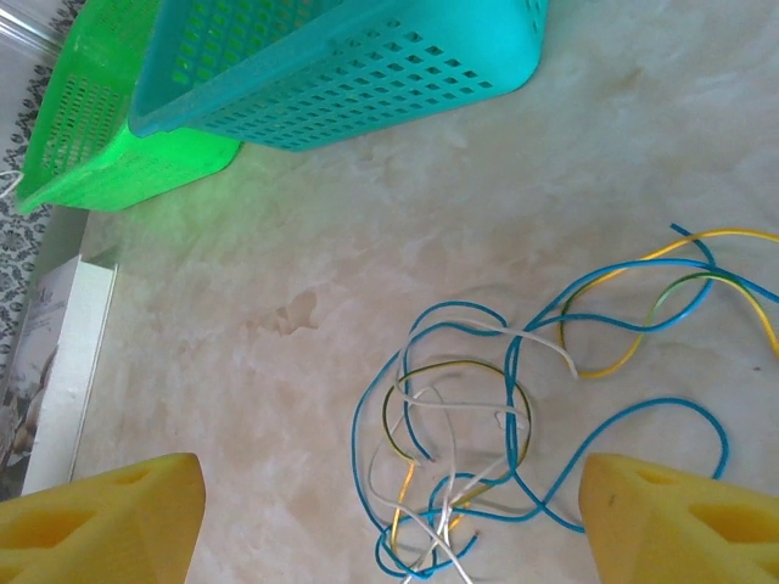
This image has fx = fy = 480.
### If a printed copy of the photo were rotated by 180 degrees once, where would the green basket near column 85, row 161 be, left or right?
Right.

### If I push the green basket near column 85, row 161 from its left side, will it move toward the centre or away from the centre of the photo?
Toward the centre.

